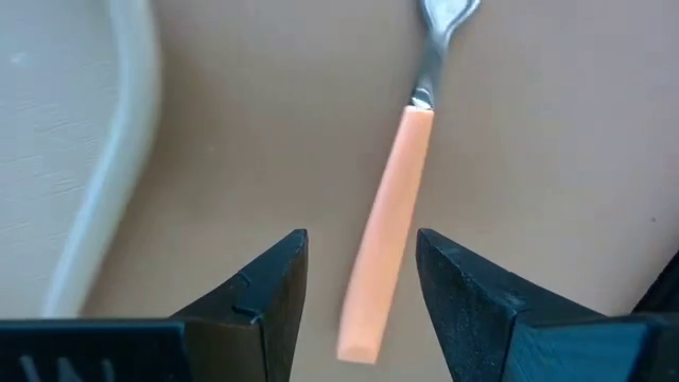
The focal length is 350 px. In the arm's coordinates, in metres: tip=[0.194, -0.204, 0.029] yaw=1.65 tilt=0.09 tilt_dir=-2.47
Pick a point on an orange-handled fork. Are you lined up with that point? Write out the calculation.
Orange-handled fork: pixel (386, 229)
Going straight down, the gripper lands at: (368, 214)
Error right in the image: about 0.007 m
Error up in the image: about -0.006 m
Image right, in the arm's axes = (cos(yaw), sin(yaw)) = (cos(1.65), sin(1.65)) = (-0.079, 0.997)
Image up, in the arm's axes = (-sin(yaw), cos(yaw)) = (-0.997, -0.079)
Move = error right * image right + error up * image up = 0.007 * (-0.079, 0.997) + (-0.006) * (-0.997, -0.079) = (0.005, 0.007) m
New position = tip + move = (0.194, -0.204) + (0.005, 0.007) = (0.199, -0.197) m
Length of the move = sqrt(0.005^2 + 0.007^2) = 0.009 m
Lined up (within 0.02 m)? 0.009 < 0.02, so yes
